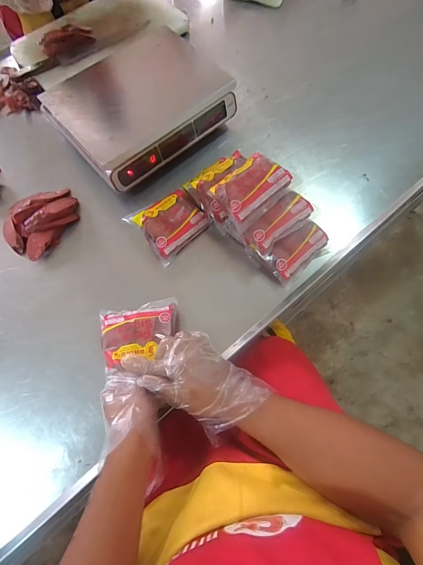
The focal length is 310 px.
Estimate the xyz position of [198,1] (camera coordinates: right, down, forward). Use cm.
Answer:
(-3.9, -85.9, 93.3)

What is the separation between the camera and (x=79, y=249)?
65.6cm

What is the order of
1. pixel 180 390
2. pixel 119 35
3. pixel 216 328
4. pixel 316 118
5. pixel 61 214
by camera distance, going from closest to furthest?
pixel 180 390 → pixel 216 328 → pixel 61 214 → pixel 316 118 → pixel 119 35

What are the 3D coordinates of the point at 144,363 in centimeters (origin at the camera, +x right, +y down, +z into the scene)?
(-10.5, 12.6, 48.0)

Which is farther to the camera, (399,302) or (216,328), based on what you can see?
(399,302)

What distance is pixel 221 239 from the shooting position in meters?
0.655

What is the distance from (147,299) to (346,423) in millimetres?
394

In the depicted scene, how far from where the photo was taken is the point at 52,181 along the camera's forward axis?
73.5 centimetres

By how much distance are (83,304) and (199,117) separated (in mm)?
464

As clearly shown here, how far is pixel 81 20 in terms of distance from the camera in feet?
2.890

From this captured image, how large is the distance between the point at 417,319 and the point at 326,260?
41.20 inches

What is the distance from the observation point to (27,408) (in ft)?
1.760

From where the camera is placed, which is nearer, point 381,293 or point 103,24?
point 103,24

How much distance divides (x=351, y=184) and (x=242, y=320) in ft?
1.282

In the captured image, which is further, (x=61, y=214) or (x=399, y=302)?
(x=399, y=302)

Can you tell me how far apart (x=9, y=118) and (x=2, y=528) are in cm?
89.1

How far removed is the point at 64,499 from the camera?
0.481 m

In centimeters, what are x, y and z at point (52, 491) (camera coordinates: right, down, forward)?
(-25.4, 33.3, 48.7)

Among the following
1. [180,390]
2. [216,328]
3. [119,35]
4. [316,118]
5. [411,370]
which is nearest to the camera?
[180,390]

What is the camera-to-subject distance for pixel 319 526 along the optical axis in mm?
318

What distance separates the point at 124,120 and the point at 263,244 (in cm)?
54.9

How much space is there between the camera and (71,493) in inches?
18.98

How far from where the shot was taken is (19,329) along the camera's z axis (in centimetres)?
58.9
